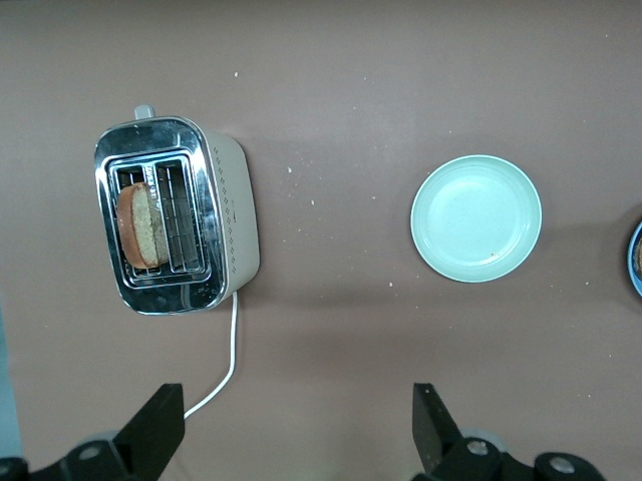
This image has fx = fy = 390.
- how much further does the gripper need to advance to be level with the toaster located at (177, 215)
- 0.341 meters
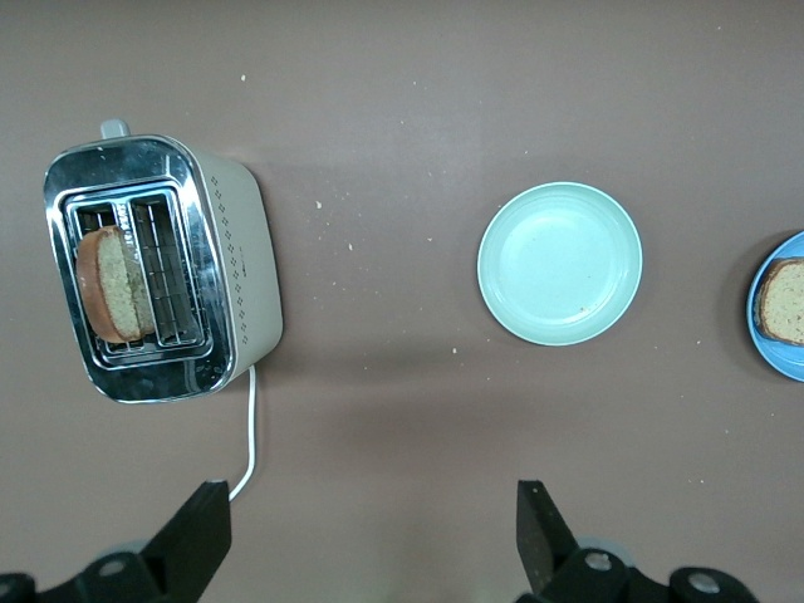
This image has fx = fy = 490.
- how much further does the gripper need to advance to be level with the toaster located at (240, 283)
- 0.330 meters
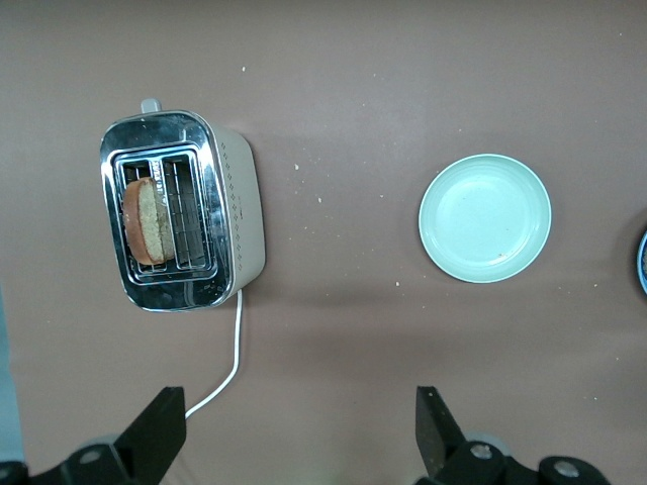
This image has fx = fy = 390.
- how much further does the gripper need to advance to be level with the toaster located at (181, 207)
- 0.334 meters
